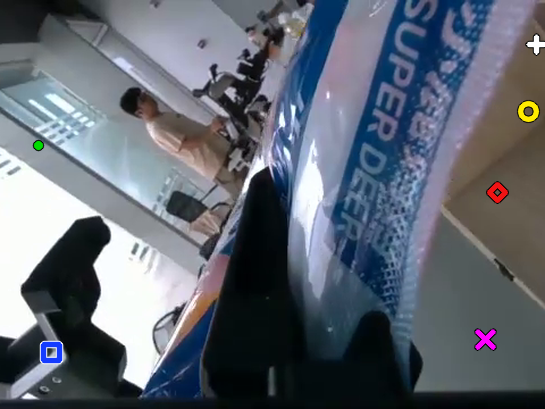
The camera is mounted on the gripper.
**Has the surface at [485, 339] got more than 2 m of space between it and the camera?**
no

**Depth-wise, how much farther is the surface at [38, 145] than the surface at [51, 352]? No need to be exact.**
2.06 m

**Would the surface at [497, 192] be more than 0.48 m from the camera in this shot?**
yes

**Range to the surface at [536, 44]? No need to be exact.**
0.69 m

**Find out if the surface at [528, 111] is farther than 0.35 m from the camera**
yes

